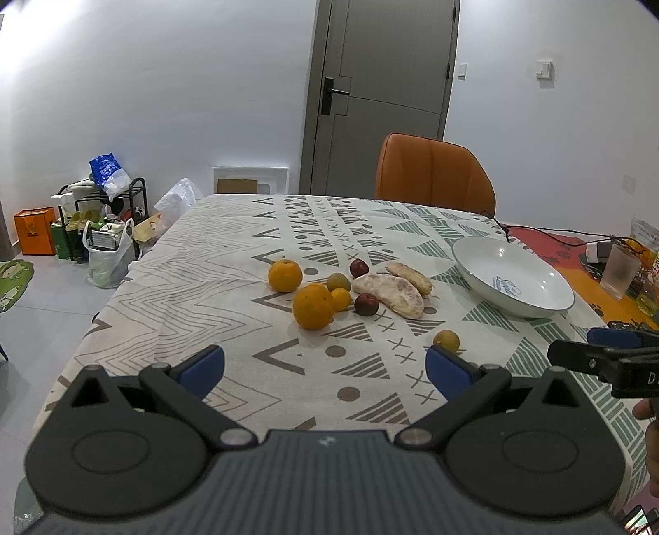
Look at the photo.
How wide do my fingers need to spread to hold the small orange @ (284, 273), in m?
Approx. 0.037 m.

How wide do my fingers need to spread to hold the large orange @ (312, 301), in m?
Approx. 0.038 m.

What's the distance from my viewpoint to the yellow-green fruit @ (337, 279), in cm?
Approx. 33.8 cm.

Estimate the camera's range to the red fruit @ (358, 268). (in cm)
Approx. 37.5 cm.

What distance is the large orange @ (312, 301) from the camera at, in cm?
Approx. 27.8 cm.

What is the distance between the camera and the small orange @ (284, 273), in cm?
Approx. 32.8 cm.

